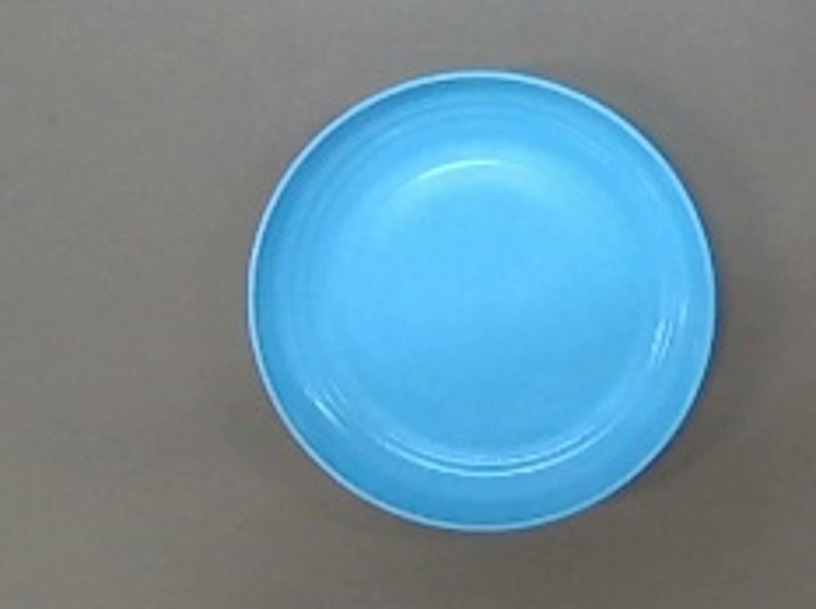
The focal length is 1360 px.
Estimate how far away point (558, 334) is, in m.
0.589
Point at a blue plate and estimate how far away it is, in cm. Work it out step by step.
Location: (478, 271)
Endpoints: (250, 302), (712, 302)
Apparent size = 712 - 250 = 462 px
Physical size: about 19.6 cm
Distance = focal length * physical size / apparent size = 1360 * 19.6 / 462 = 57.7 cm
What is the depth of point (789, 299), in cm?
59.3
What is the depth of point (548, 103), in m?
0.572
